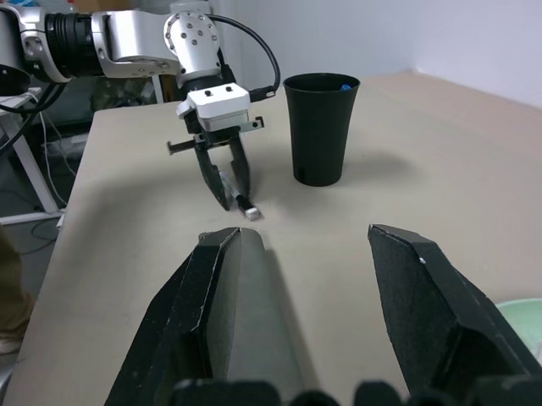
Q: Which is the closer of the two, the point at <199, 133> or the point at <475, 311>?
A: The point at <475, 311>.
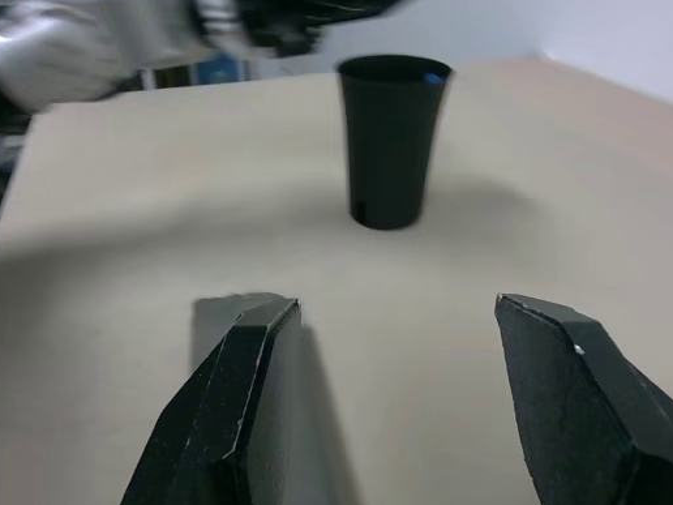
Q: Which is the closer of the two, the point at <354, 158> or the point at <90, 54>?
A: The point at <90, 54>.
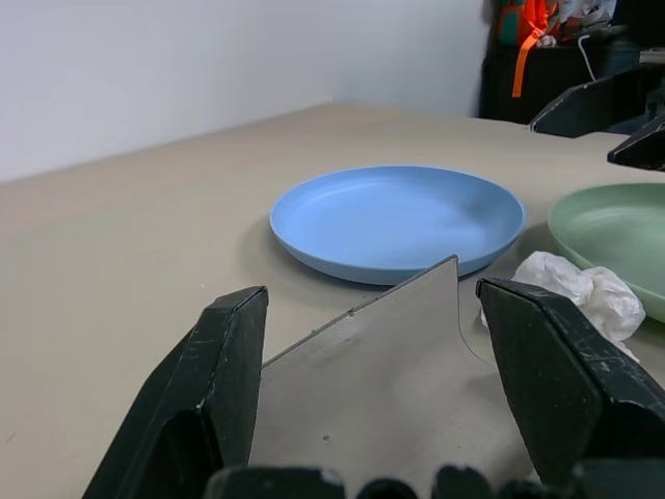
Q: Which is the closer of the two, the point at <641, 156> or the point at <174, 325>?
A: The point at <641, 156>.
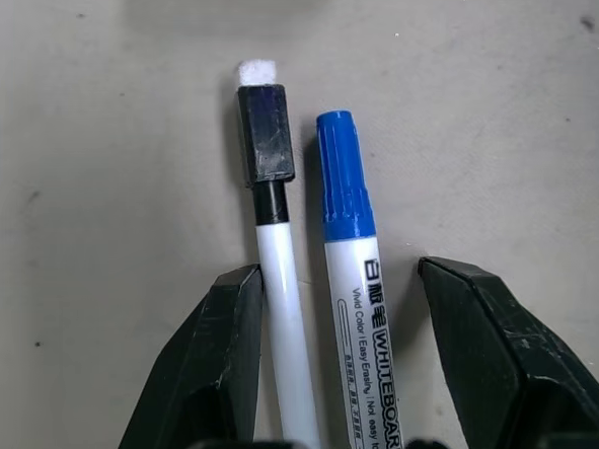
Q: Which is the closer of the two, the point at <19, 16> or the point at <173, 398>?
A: The point at <173, 398>.
